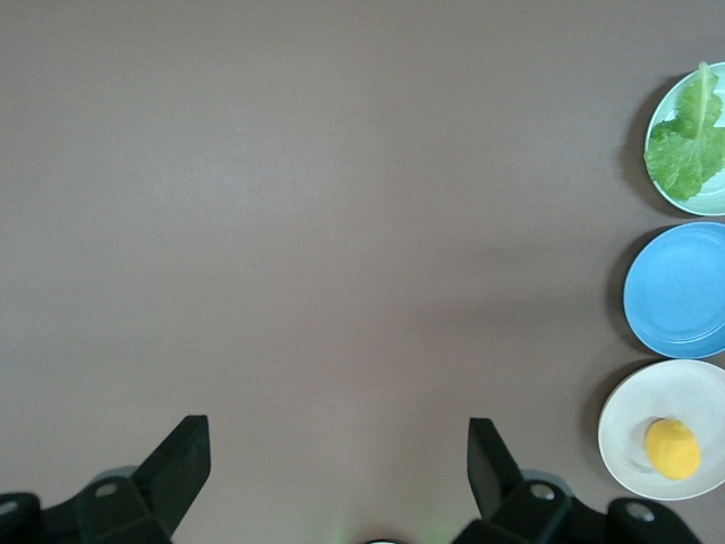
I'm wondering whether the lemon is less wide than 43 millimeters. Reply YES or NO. NO
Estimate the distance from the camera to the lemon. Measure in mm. I'd say 631 millimeters.
